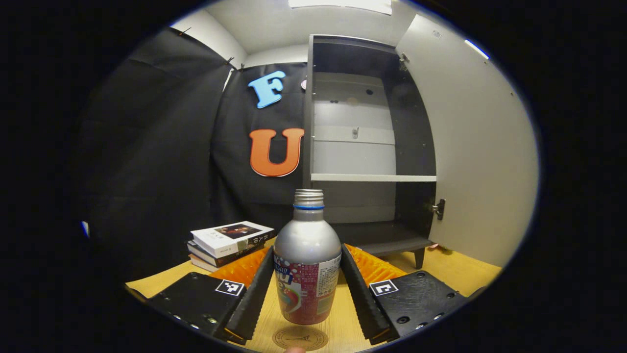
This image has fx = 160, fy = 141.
Give me the difference in range between the cabinet @ x=362, y=147 and the bottle @ x=307, y=264, the first being farther. In cm, please. Leave out the unit.
=> 47.2
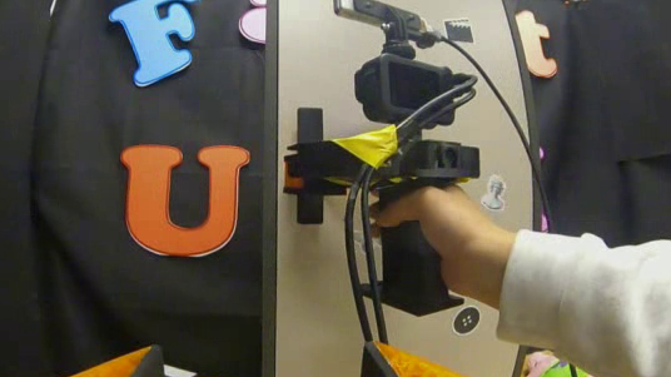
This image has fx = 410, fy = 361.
Give me the difference in range between the spot at x=523, y=1 and the spot at x=53, y=95, the first being farther. In cm, please. Leave out the unit.
=> 25.2
